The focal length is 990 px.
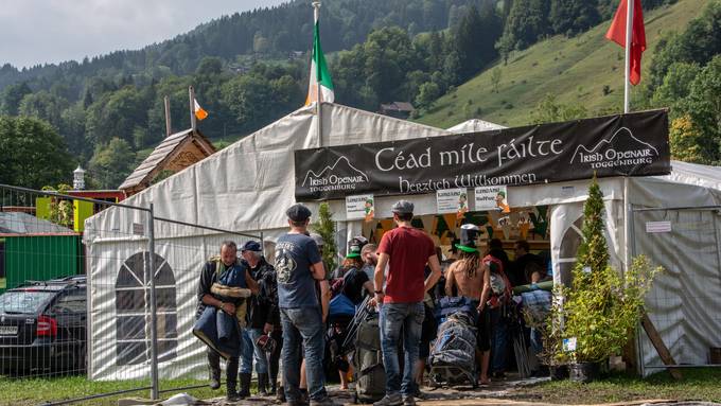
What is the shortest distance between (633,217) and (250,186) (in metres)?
5.87

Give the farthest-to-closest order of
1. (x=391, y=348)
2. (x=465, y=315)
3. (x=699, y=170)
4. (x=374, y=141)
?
(x=699, y=170), (x=374, y=141), (x=465, y=315), (x=391, y=348)

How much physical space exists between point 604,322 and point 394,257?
10.9ft

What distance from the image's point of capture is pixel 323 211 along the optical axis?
14.2m

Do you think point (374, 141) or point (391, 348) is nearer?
point (391, 348)

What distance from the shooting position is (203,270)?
35.8 feet

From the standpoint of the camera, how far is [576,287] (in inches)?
476

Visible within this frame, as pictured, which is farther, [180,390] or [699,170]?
[699,170]

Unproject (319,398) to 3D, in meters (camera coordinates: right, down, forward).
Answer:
(-0.38, 1.82, 9.23)

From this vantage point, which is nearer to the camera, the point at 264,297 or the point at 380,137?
the point at 264,297

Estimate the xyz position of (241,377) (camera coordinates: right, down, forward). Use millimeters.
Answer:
(-1335, 1958, 11086)

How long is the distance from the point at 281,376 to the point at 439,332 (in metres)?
2.01

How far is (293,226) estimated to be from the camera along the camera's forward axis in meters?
9.47

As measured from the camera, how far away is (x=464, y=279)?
461 inches

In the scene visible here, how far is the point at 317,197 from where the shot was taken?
14.5 m

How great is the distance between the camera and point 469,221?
15867mm

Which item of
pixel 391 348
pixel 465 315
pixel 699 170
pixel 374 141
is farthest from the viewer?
pixel 699 170

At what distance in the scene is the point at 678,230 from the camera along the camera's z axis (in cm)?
1379

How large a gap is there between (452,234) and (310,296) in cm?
708

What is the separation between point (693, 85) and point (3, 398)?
72.4 m

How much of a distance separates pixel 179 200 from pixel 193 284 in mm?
1638

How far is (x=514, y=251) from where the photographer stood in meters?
16.2

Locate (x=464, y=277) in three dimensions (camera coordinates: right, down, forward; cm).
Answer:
(123, 88, 1170)
